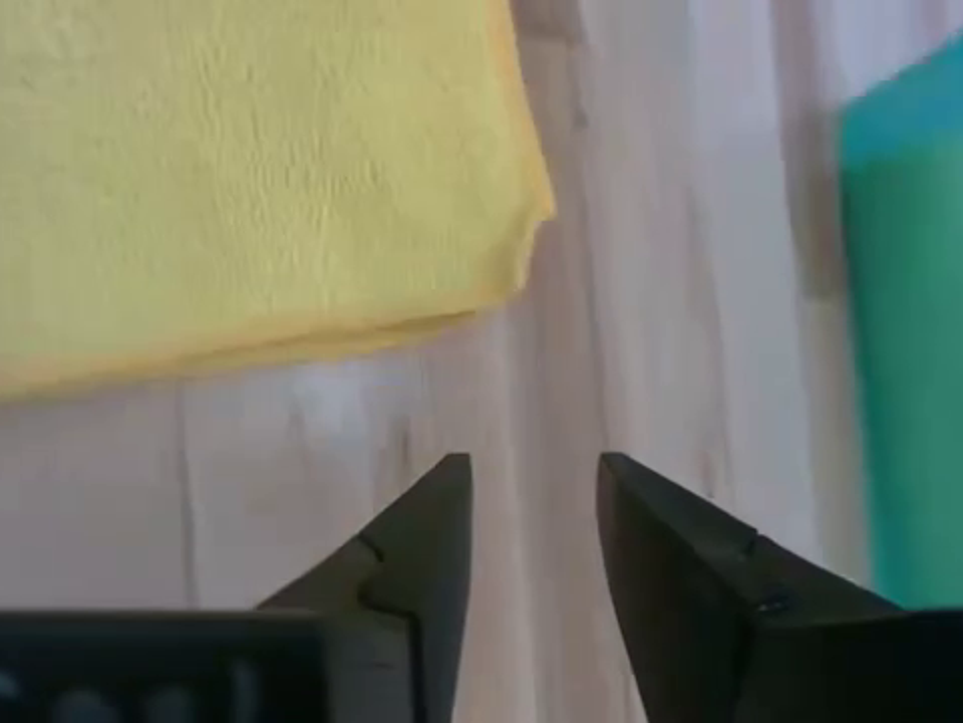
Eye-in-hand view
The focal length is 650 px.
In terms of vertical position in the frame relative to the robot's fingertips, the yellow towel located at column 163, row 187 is further up.
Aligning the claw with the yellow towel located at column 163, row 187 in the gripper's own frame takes 0.08 metres to the left and 0.04 metres up.
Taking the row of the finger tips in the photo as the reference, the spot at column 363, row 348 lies above it.
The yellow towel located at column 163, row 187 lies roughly 0.11 metres from the fingertips.
